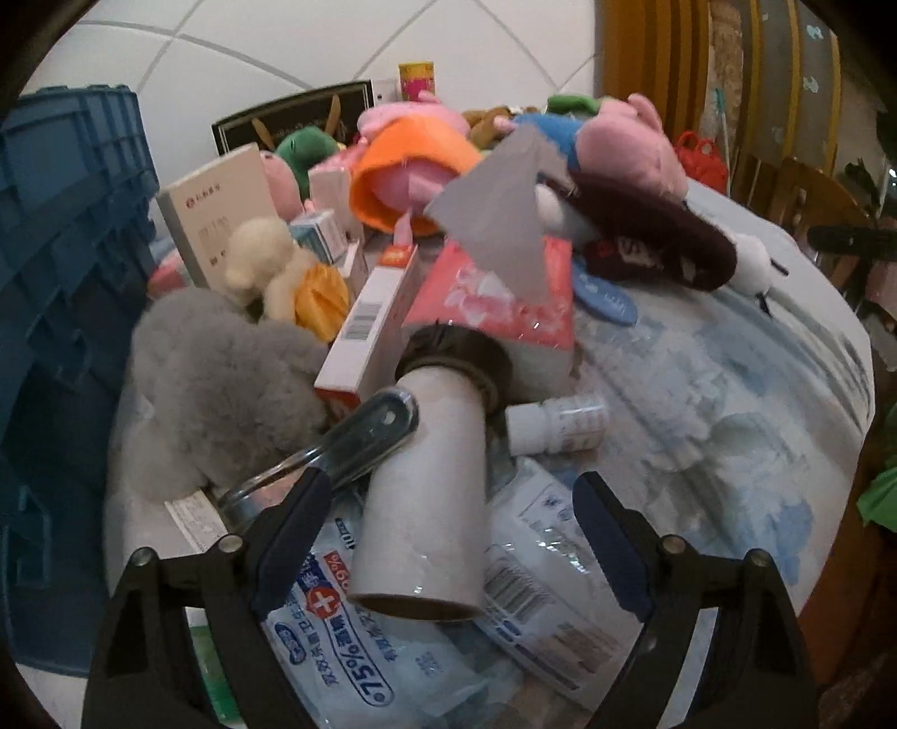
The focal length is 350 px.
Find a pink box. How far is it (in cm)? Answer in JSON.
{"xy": [471, 297], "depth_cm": 16.8}
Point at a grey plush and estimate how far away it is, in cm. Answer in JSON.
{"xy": [225, 383], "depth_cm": 12.1}
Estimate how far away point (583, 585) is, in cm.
11.0
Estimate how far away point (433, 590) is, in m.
0.08
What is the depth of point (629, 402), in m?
0.18
